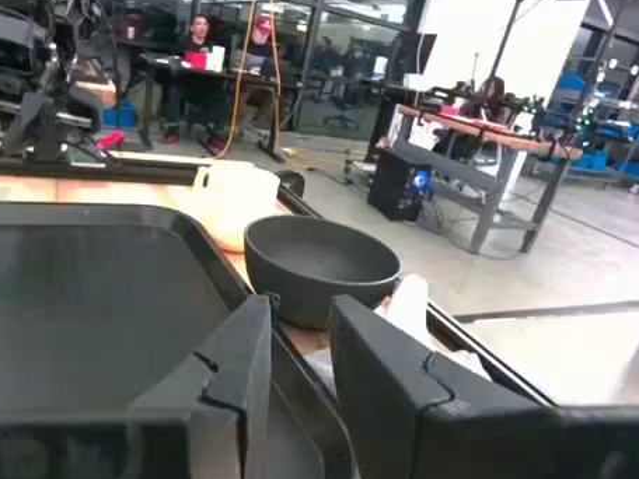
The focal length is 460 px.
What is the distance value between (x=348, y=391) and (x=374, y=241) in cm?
39.7

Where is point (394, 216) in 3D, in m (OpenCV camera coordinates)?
(0.578, -0.183, 3.723)

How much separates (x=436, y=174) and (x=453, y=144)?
0.26 m

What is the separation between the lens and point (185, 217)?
55.5 cm

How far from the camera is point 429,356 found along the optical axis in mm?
76

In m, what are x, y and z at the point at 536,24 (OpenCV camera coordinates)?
(1.879, -1.887, 4.240)

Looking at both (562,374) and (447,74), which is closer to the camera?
(562,374)

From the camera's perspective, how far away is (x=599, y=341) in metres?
2.63

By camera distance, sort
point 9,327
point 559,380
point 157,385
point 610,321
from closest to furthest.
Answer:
point 157,385 < point 9,327 < point 559,380 < point 610,321

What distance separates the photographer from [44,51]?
49.8 cm

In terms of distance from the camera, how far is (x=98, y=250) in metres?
0.47

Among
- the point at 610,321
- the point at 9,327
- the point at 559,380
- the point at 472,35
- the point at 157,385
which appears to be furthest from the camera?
the point at 472,35

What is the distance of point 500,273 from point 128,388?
3222 mm

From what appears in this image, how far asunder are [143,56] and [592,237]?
450.3 centimetres

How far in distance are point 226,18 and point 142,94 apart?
108.1 cm

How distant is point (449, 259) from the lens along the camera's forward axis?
10.712 feet

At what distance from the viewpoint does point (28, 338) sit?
1.067 feet

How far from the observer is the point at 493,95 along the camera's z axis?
11.519 feet

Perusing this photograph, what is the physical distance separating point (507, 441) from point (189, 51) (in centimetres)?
446.1

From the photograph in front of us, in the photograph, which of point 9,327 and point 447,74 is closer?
point 9,327

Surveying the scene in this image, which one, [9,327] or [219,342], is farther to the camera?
[9,327]

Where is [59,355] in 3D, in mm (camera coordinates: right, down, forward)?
(-195, 87, 319)

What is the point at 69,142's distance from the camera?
639 mm
